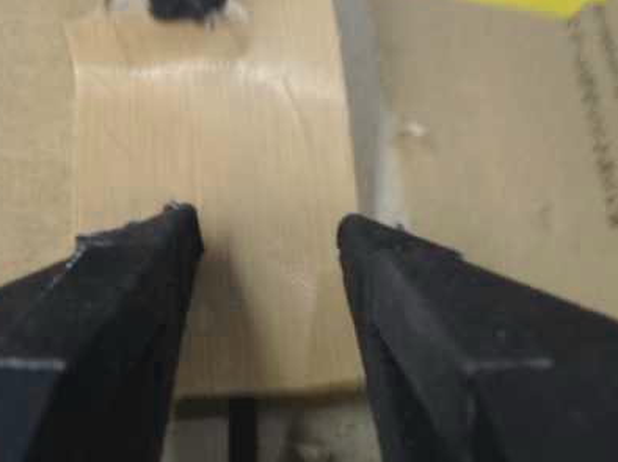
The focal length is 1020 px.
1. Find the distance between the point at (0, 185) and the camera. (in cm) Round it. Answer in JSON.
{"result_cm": 18}
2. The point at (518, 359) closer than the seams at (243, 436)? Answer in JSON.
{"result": true}
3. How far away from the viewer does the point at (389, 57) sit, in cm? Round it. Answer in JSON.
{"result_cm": 21}
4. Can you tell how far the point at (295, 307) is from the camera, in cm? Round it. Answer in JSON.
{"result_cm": 17}
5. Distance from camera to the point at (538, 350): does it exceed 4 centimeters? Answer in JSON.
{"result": true}
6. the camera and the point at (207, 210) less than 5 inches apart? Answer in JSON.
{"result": false}
